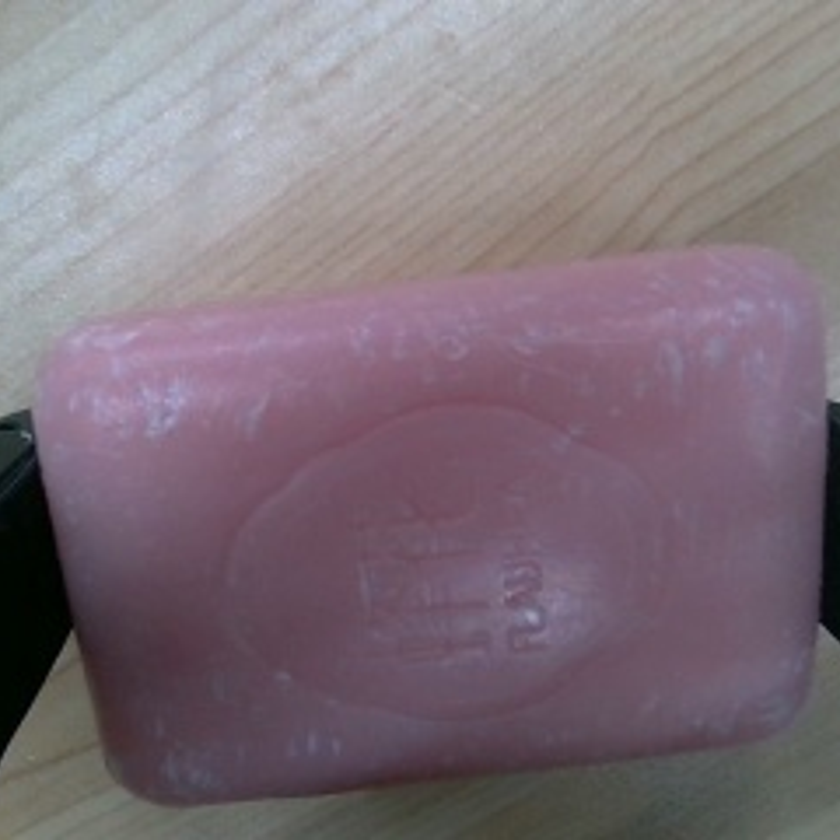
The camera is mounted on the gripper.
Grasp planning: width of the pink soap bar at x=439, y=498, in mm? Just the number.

43

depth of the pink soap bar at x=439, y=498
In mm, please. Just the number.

63

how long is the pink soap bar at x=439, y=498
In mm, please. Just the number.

65

